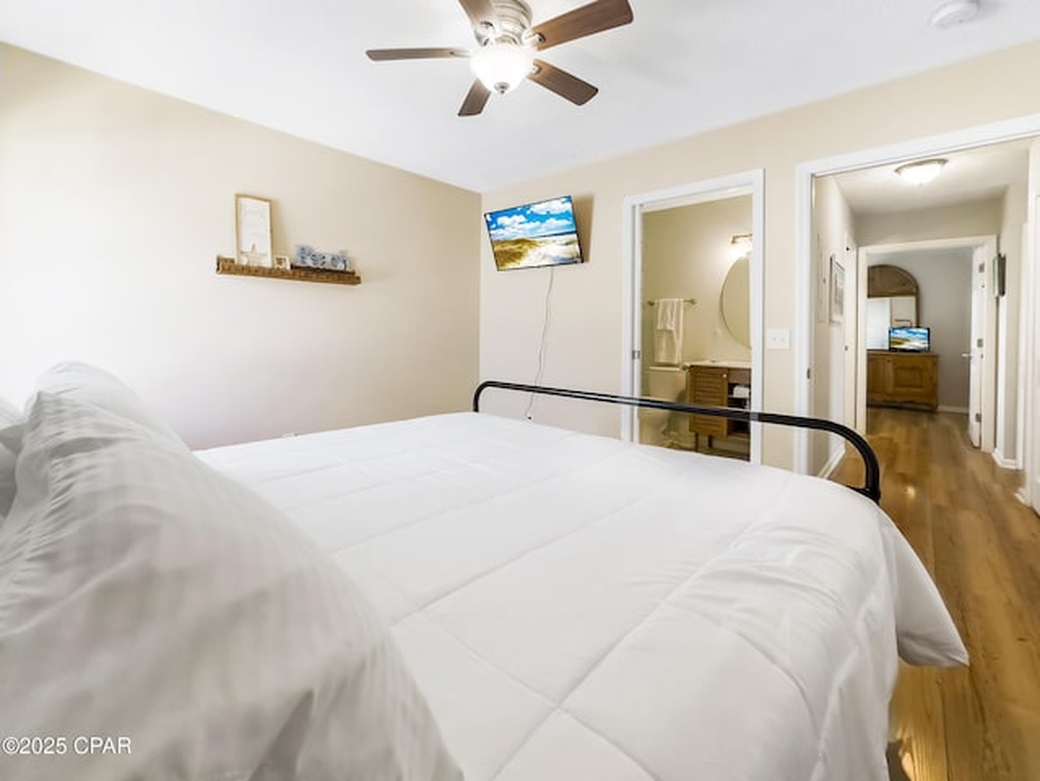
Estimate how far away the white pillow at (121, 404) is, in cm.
111.3
